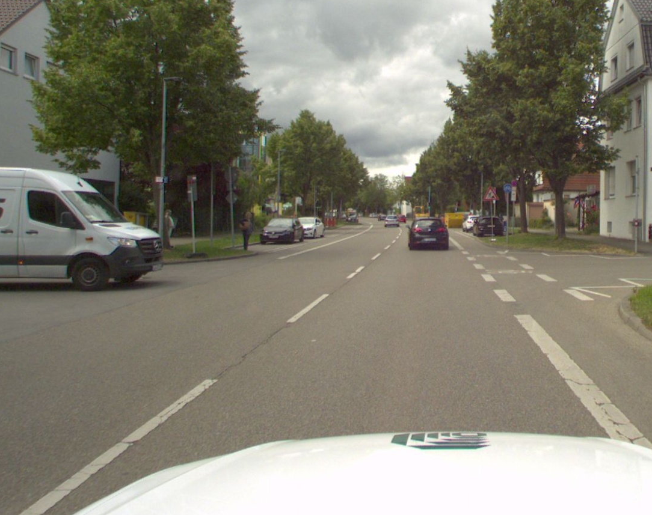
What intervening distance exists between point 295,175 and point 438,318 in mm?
40435

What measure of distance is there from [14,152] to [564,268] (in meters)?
24.2

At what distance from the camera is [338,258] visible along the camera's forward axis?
831 inches

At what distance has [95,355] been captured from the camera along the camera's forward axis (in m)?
7.15

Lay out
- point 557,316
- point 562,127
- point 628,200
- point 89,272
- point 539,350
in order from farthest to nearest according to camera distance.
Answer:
1. point 628,200
2. point 562,127
3. point 89,272
4. point 557,316
5. point 539,350

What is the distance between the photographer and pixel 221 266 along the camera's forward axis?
19.0 meters

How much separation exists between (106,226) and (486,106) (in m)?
18.0

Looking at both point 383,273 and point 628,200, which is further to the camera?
point 628,200

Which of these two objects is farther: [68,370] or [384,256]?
[384,256]

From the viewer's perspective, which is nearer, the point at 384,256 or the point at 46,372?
the point at 46,372

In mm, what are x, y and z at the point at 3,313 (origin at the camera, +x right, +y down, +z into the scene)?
(-5049, 858, 10705)

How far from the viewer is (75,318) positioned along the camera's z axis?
391 inches

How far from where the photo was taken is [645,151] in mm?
24320

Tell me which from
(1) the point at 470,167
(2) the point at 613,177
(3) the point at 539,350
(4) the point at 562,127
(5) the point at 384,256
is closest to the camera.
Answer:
(3) the point at 539,350

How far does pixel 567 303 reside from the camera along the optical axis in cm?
945

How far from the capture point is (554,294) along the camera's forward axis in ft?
34.6

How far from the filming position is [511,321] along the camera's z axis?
797 cm

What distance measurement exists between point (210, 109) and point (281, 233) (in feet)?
35.3

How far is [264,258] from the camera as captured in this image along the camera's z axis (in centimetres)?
2169

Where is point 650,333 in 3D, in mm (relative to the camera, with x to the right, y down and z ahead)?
(3962, 938, 6582)

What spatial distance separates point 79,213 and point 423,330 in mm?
8721

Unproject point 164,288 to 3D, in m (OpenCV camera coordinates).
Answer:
(-3.26, 0.61, 13.32)

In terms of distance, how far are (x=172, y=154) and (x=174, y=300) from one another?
1420 cm
